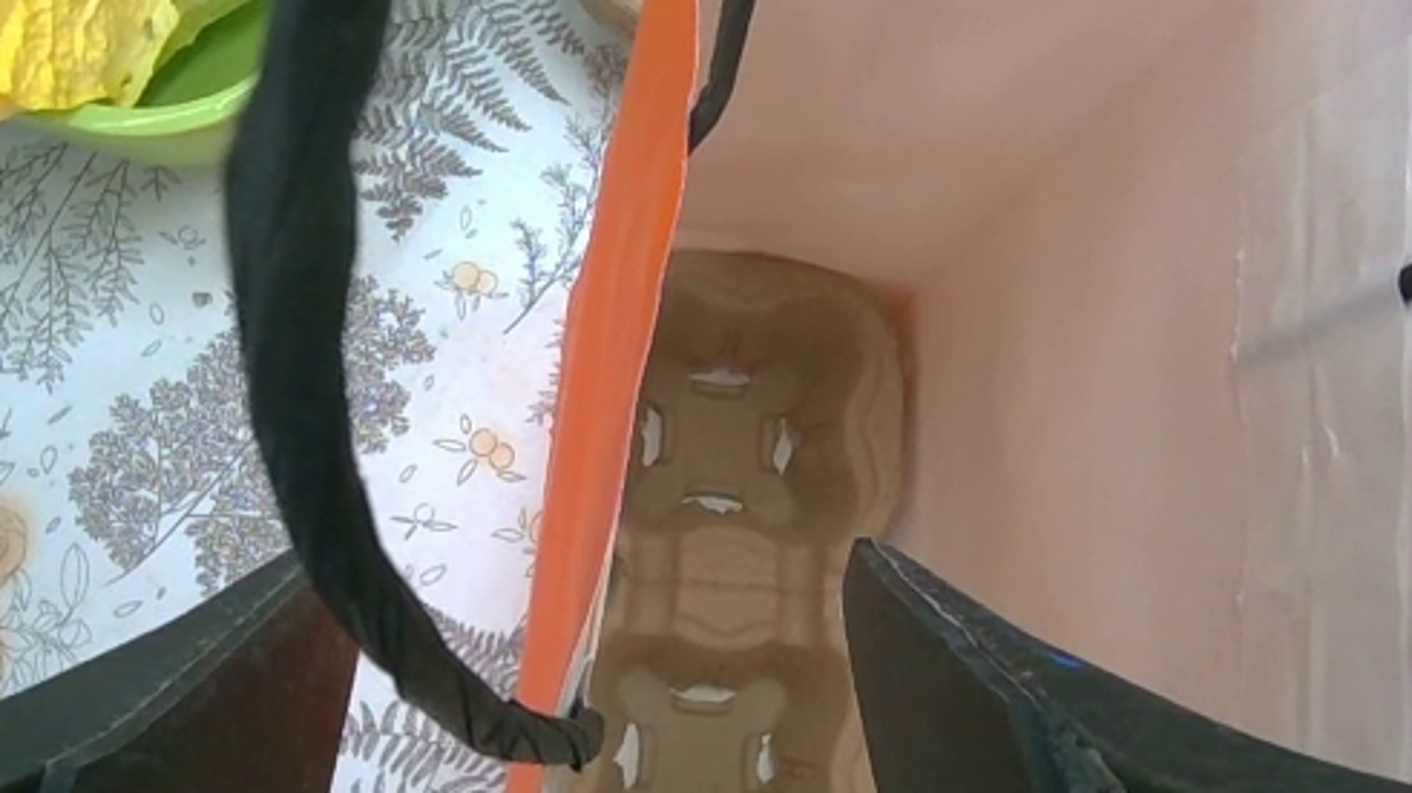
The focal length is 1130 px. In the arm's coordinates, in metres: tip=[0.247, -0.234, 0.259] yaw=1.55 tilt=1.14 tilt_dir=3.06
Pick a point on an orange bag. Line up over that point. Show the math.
Orange bag: pixel (1105, 81)
Where the gripper would land: (506, 659)
Offset right in the image: about 0.106 m
Offset up in the image: about 0.105 m
Image right, in the arm's axes = (cos(yaw), sin(yaw)) = (cos(1.55), sin(1.55)) = (0.021, 1.000)
Image up, in the arm's axes = (-sin(yaw), cos(yaw)) = (-1.000, 0.021)
Move = offset right * image right + offset up * image up = 0.106 * (0.021, 1.000) + 0.105 * (-1.000, 0.021) = (-0.103, 0.108) m
New position = tip + move = (0.247, -0.234) + (-0.103, 0.108) = (0.144, -0.126) m
Distance to move = sqrt((-0.103)^2 + 0.108^2) = 0.149 m
Lined up already (within 0.02 m)? 0.149 >= 0.02, so no
